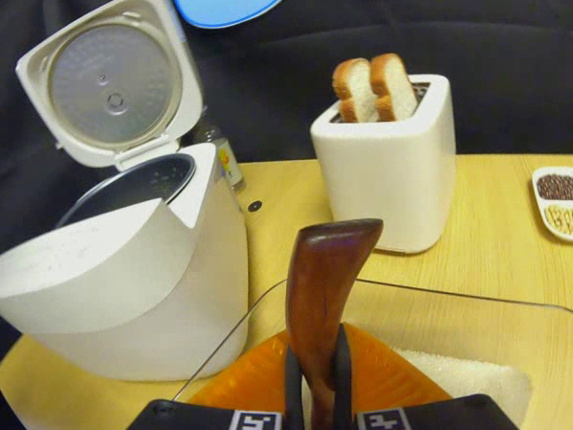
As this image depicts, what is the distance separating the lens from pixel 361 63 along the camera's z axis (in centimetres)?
26.3

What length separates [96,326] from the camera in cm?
15.6

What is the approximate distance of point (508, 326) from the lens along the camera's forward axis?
19.9cm

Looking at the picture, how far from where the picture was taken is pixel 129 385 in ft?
0.902

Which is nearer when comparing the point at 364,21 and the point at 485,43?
the point at 485,43

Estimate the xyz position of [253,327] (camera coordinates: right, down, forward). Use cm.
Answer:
(-3.6, 13.1, 29.8)

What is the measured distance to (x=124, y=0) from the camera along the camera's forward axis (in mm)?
225

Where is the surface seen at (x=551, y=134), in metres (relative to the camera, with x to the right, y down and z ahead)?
(0.503, -0.165, 0.404)

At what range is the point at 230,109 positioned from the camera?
66.1cm

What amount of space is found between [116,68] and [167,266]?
30.6 cm

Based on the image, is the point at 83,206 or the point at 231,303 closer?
the point at 231,303

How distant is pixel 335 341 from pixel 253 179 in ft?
1.726

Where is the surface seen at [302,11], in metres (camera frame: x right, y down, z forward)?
(0.021, -0.429, 0.456)

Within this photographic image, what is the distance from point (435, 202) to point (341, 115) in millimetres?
137

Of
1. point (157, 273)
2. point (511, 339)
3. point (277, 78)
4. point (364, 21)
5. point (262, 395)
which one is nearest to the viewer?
point (262, 395)

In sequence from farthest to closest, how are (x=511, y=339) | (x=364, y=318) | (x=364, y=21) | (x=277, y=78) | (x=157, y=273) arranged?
(x=277, y=78) → (x=364, y=21) → (x=364, y=318) → (x=511, y=339) → (x=157, y=273)

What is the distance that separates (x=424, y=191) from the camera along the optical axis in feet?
0.848

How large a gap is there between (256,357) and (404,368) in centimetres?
5.7

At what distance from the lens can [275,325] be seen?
0.968 feet

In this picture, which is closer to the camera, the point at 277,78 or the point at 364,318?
the point at 364,318

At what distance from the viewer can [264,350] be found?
118 millimetres

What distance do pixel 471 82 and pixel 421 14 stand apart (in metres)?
0.166

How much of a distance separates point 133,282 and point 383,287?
0.236 meters
